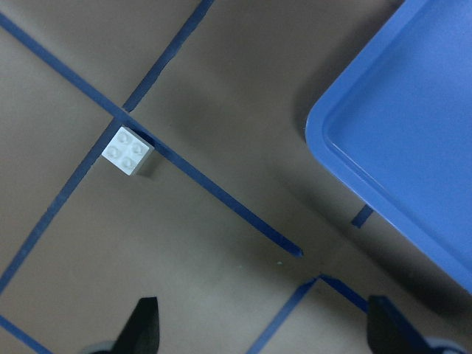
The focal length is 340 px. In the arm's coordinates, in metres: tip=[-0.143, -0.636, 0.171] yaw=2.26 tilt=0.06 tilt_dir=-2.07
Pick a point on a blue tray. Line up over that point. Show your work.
Blue tray: pixel (389, 128)
Going straight down, the gripper lands at: (256, 227)
Error right in the image ≈ 0.124 m
Error up in the image ≈ 0.092 m
Image right, in the arm's axes = (cos(yaw), sin(yaw)) = (cos(2.26), sin(2.26)) = (-0.636, 0.772)
Image up, in the arm's axes = (-sin(yaw), cos(yaw)) = (-0.772, -0.636)
Move = error right · image right + error up · image up = 0.124 · (-0.636, 0.772) + 0.092 · (-0.772, -0.636) = (-0.150, 0.037) m
Goal = tip + move = (-0.143, -0.636) + (-0.150, 0.037) = (-0.293, -0.599) m
Distance to move = √((-0.150)² + 0.037²) = 0.154 m
Already lined up (within 0.02 m)? 0.154 ≥ 0.02, so no
